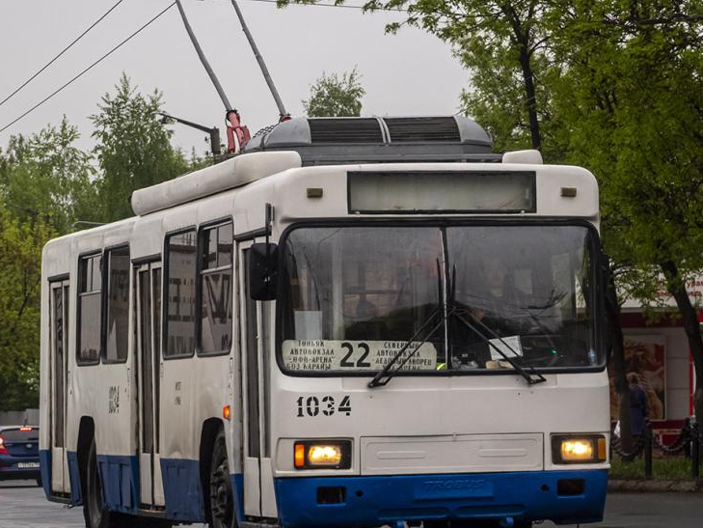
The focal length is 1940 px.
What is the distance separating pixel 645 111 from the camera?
26.7 m

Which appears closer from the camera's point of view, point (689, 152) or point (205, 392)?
point (205, 392)

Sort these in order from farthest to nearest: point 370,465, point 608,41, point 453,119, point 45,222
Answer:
point 45,222 → point 608,41 → point 453,119 → point 370,465

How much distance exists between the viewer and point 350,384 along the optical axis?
12.5m

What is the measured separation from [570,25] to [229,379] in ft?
46.1

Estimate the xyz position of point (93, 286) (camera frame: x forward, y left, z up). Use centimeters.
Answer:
(1751, 234, -20)

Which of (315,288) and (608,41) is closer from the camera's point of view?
(315,288)

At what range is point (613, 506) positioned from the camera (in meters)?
22.9

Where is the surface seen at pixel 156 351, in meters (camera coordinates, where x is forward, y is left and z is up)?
(15.40, 1.55, -0.70)

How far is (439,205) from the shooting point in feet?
42.6

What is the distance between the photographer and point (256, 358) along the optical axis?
1300cm

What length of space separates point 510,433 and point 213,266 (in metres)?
2.72

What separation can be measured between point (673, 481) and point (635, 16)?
6.63m

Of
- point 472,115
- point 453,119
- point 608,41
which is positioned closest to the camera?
point 453,119

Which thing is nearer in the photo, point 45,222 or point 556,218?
point 556,218

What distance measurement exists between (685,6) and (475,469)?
1554 cm

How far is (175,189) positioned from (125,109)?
6446cm

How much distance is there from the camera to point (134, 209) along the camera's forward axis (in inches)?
667

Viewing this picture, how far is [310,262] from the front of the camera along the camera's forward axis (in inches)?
499

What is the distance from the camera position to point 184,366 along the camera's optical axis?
14.6 metres

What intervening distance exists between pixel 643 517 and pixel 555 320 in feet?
24.1

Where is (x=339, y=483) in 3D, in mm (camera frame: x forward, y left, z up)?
(12416, 74, -1403)

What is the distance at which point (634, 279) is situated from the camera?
33209 mm
